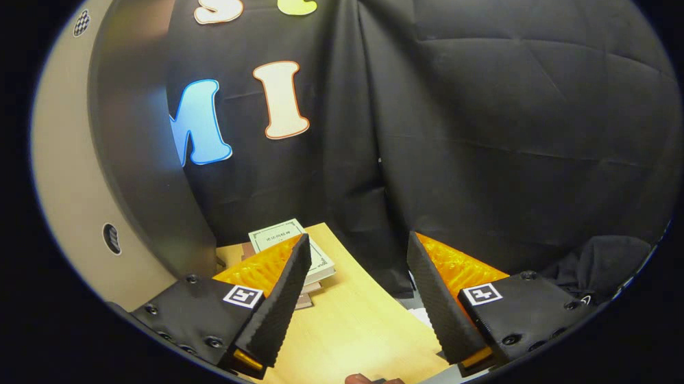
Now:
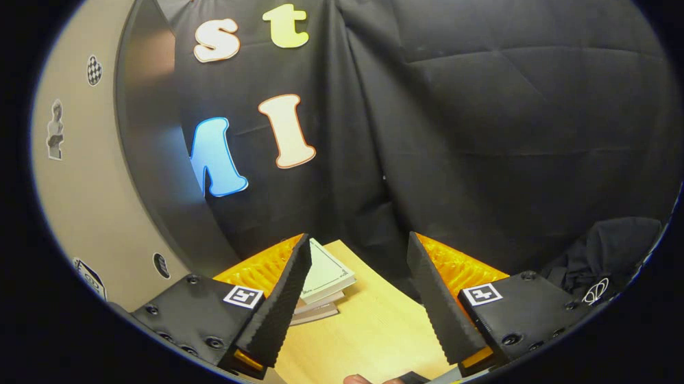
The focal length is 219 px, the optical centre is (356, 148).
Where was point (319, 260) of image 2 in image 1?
hidden
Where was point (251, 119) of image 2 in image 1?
[243, 84]
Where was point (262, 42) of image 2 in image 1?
[266, 8]
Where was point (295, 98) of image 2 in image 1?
[294, 66]
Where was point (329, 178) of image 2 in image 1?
[320, 154]
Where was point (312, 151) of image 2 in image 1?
[305, 123]
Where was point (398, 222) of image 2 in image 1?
[389, 209]
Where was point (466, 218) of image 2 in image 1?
[461, 213]
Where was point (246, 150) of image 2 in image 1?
[234, 117]
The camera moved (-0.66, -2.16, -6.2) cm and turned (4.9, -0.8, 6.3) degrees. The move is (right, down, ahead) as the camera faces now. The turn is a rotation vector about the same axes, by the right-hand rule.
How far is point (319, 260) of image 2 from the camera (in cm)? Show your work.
In image 1: hidden, so can't triangulate
Depth by eye ≈ 56.0 cm
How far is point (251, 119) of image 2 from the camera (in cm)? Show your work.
In image 1: (243, 84)
Lens distortion: too large to triangulate
Depth by eye ≈ 71.3 cm
